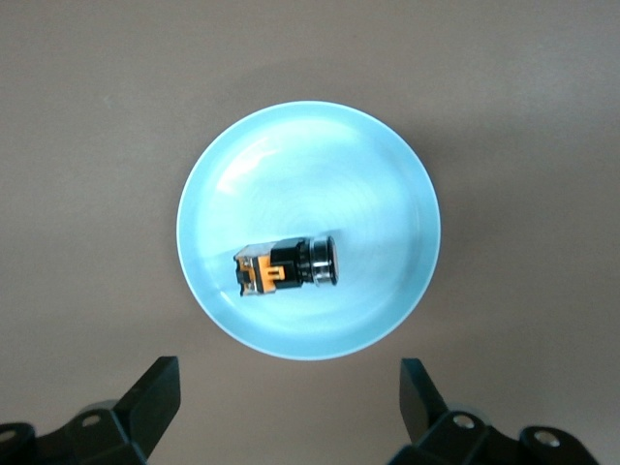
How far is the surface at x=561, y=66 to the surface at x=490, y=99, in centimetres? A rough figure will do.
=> I get 5 cm.
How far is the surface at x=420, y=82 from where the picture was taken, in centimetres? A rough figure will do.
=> Looks like 26 cm.
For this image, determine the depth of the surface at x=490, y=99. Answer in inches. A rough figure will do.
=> The depth is 10 in.
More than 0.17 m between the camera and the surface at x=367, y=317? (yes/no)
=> yes
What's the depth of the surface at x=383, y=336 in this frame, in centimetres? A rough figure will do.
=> Around 28 cm.
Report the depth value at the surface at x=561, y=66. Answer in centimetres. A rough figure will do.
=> That's 26 cm.
